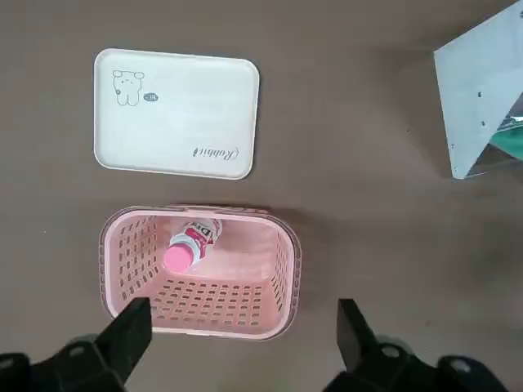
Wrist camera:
Report fingertip-to-bottle range. Answer in a sentence.
Answer: Measured from the fingertips, the bottle is 31 centimetres away.
